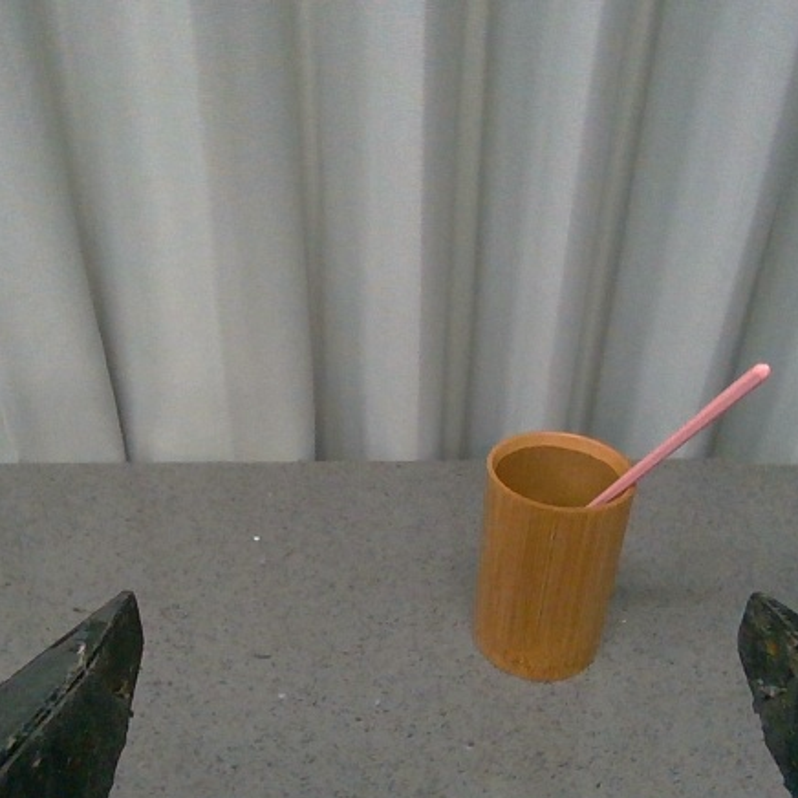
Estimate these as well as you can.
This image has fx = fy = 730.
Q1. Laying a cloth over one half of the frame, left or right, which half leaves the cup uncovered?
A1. left

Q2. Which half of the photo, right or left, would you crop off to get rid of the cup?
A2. right

